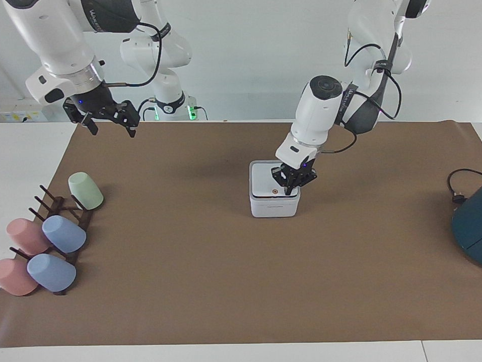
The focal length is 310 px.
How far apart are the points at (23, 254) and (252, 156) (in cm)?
74.3
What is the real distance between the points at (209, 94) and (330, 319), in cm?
149.4
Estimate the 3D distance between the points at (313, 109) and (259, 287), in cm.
51.4
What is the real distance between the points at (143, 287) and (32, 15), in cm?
67.3
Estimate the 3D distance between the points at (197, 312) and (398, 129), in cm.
99.4
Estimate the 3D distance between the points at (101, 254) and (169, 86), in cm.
66.5
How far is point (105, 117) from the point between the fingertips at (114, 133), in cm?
8.3
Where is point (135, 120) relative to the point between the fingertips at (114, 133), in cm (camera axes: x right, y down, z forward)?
7.0, -2.3, -4.5
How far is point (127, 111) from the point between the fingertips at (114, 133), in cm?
11.7
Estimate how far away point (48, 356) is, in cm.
75.7
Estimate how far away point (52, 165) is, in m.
1.098
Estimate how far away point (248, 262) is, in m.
0.906
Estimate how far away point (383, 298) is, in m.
0.858
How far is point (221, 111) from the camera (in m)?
2.011
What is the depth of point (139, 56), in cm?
108.5
